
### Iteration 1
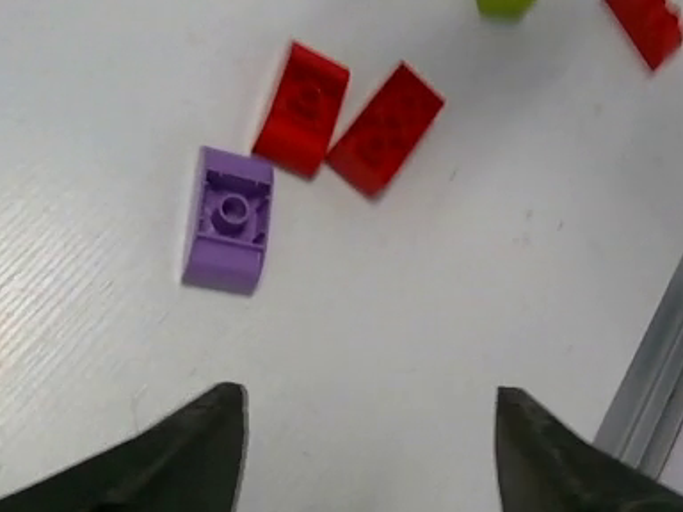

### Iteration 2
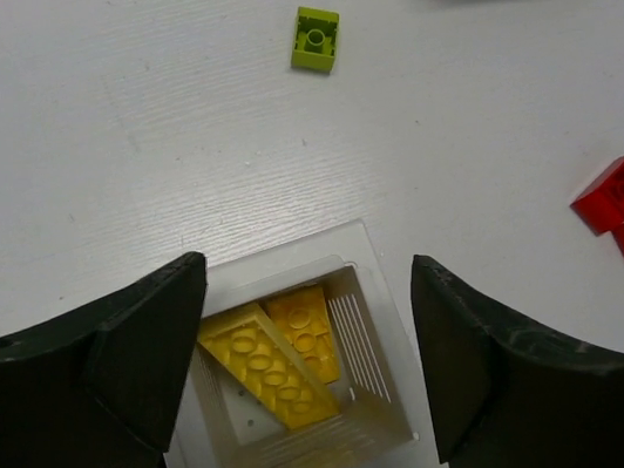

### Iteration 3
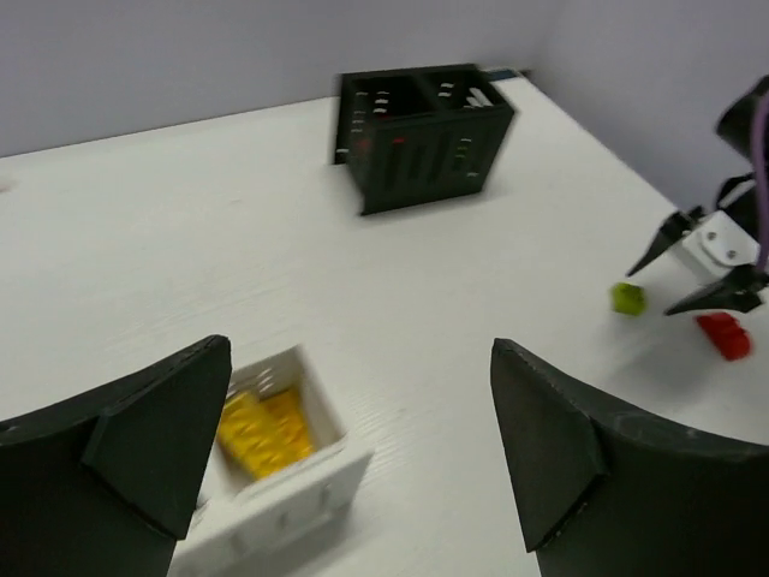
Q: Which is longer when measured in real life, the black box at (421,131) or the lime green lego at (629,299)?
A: The black box
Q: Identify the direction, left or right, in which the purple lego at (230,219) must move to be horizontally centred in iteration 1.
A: Right
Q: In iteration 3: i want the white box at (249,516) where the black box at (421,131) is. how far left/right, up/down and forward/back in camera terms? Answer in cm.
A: Right by 12.2 centimeters, up by 30.4 centimeters, forward by 25.4 centimeters
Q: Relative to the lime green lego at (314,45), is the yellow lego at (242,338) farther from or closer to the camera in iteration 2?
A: Closer
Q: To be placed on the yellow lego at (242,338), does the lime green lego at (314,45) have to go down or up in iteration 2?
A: Down
